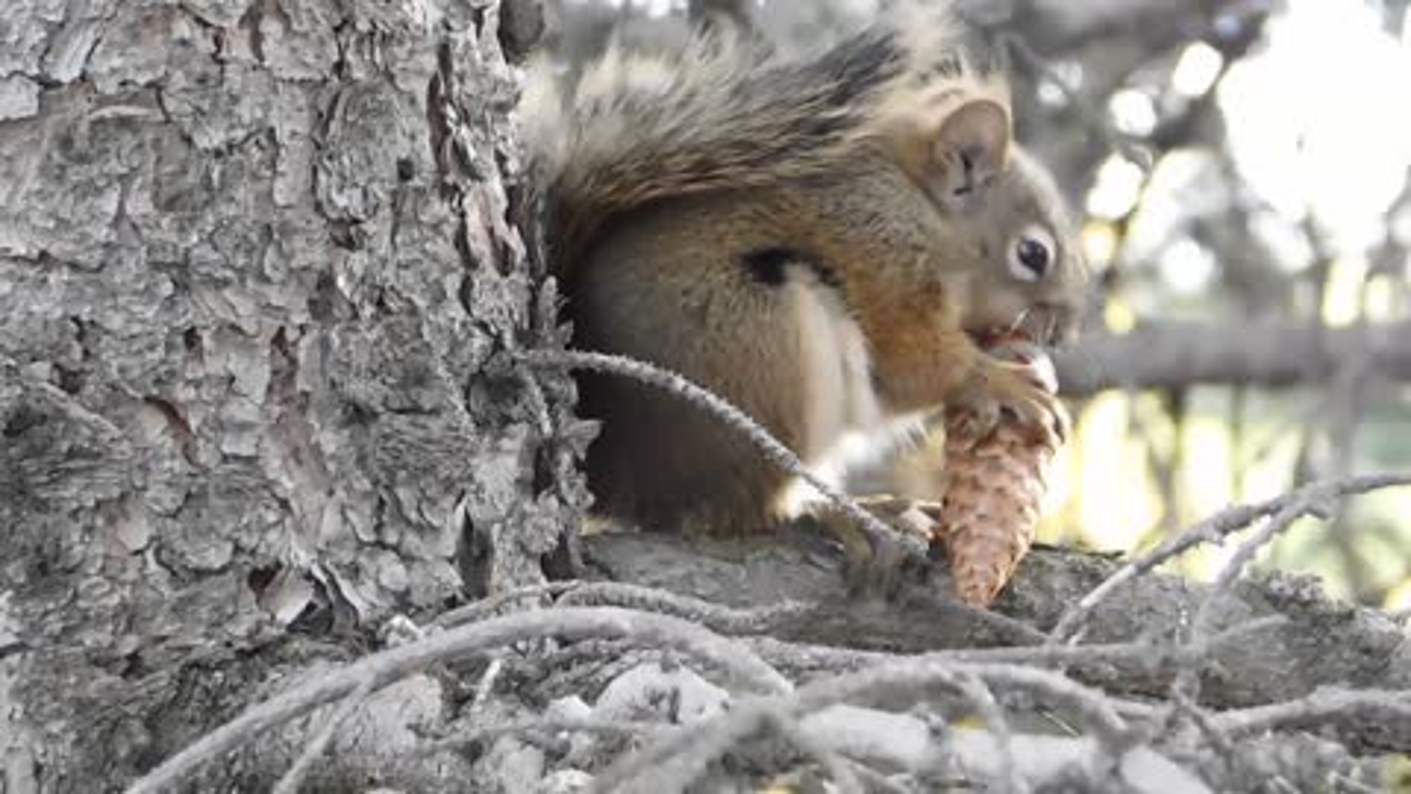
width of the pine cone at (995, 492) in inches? 0.8 inches
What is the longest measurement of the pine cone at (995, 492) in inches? 2.2 inches
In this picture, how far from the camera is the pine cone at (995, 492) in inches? 28.6 inches
